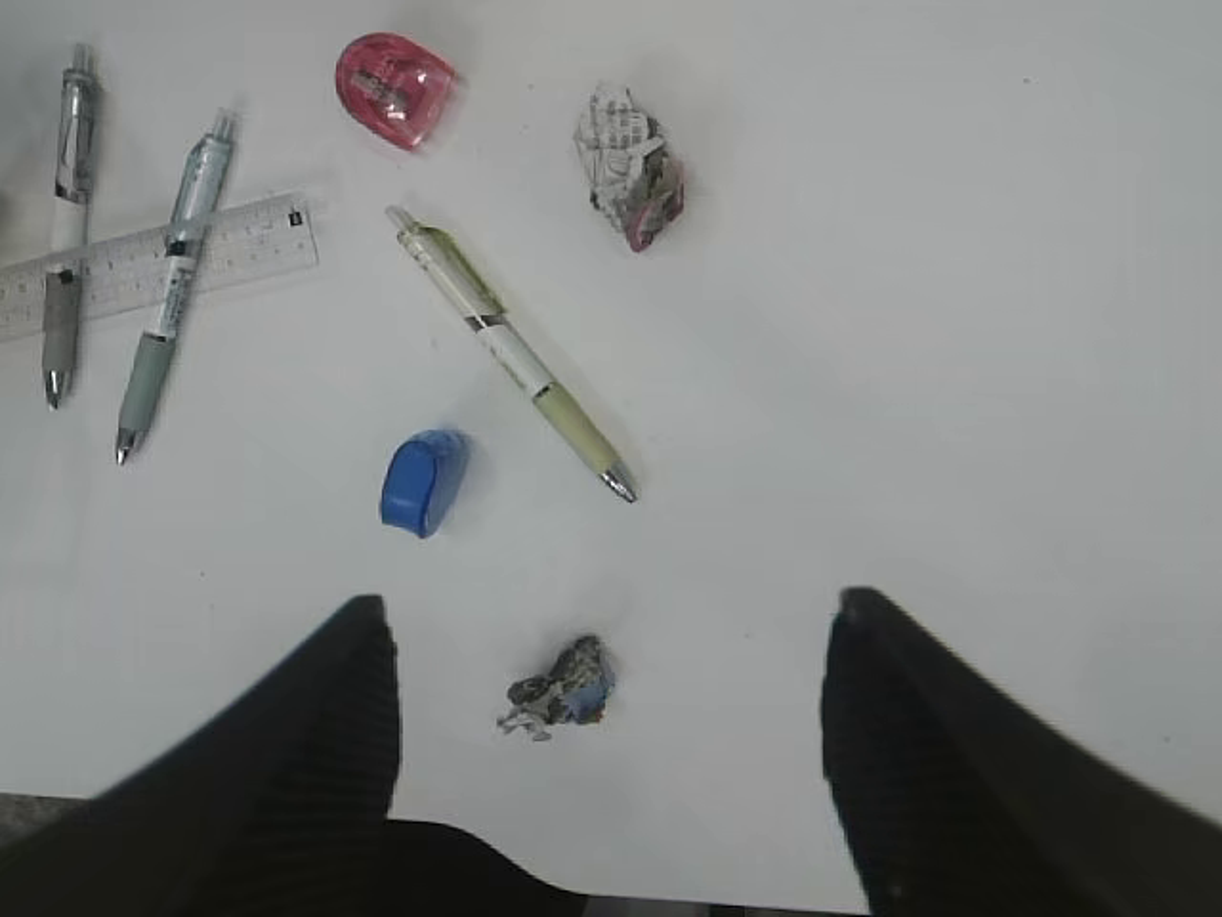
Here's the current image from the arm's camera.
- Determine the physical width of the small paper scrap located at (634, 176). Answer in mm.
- Looks like 36 millimeters.
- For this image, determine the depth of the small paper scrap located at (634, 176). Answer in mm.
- Somewhere near 349 millimeters.
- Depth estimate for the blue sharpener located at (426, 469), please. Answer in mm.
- Looks like 338 millimeters.
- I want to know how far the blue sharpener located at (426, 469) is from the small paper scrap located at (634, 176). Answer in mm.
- I get 132 millimeters.
